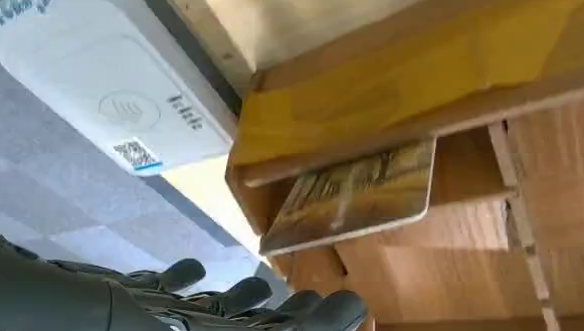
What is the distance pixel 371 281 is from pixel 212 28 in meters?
0.16

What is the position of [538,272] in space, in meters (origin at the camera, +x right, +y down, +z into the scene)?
(0.088, 0.039, 0.162)

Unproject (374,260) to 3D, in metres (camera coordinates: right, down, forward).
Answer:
(0.045, 0.052, 0.242)

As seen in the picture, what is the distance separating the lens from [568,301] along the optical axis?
222mm

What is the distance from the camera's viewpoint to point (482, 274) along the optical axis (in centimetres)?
22.6

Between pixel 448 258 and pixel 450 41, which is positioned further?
pixel 448 258

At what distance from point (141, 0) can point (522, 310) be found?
9.35 inches

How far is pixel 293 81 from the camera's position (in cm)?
20.4

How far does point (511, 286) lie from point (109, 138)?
0.22 m

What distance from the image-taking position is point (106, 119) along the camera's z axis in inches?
8.63

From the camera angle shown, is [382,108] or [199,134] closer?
[382,108]

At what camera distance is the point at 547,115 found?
0.16m

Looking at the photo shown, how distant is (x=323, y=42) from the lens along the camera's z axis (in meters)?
0.21

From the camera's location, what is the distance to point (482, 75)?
14.7 centimetres

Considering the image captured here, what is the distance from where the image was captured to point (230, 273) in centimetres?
224.2

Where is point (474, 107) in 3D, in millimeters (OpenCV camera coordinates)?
(57, -18, 143)

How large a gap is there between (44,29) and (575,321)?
0.28 meters

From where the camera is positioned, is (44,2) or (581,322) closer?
(44,2)

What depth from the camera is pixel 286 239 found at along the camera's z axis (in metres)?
0.14

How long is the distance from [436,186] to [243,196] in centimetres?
7.7

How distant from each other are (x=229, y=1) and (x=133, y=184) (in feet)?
5.21
